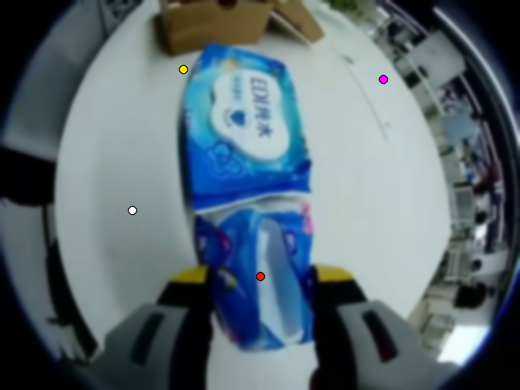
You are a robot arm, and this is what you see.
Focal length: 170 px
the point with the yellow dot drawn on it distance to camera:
0.174 m.
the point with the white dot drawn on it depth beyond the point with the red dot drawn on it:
0.035 m.
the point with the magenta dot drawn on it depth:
0.362 m.
